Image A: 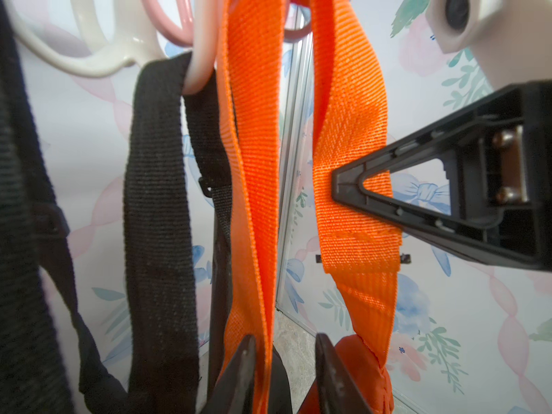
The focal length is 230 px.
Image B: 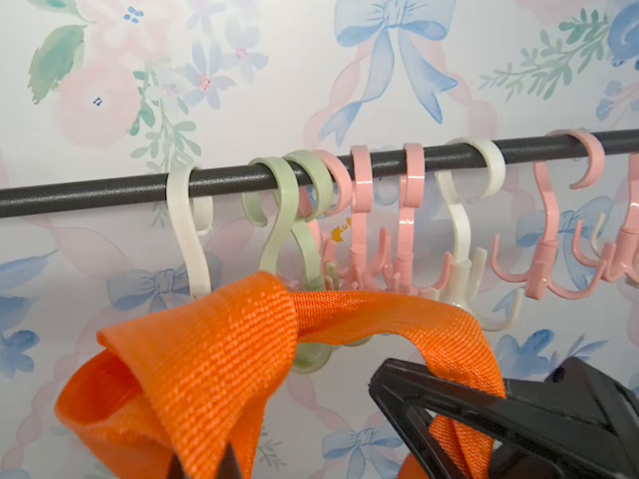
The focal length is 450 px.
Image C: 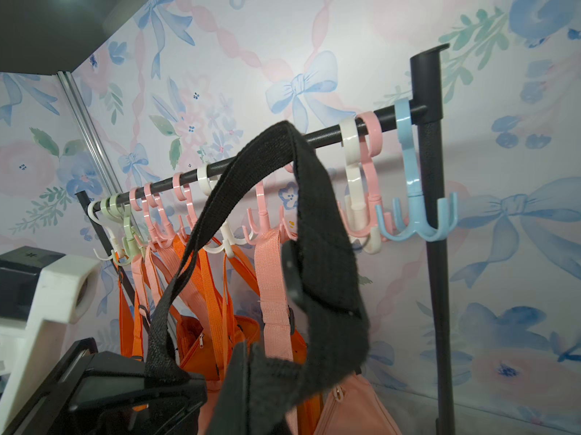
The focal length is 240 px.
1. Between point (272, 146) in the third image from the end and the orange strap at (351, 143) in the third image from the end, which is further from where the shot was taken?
orange strap at (351, 143) in the third image from the end
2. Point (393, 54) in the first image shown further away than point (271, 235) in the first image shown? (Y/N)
Y
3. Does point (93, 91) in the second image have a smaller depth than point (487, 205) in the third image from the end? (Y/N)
N
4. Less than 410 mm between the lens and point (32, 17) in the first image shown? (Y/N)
Y
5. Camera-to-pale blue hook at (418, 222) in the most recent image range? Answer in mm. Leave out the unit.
226
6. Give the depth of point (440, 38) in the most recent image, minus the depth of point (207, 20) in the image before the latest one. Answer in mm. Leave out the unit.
-59
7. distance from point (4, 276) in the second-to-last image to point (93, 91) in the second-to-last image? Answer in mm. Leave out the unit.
223
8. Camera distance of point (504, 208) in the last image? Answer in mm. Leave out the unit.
429
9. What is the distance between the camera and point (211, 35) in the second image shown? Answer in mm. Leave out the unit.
449
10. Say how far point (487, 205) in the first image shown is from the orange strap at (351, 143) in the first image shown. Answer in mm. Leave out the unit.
60
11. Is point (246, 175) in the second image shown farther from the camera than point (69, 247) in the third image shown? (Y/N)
N
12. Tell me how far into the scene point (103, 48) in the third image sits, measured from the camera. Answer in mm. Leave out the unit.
594
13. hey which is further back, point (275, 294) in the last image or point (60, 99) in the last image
point (60, 99) in the last image
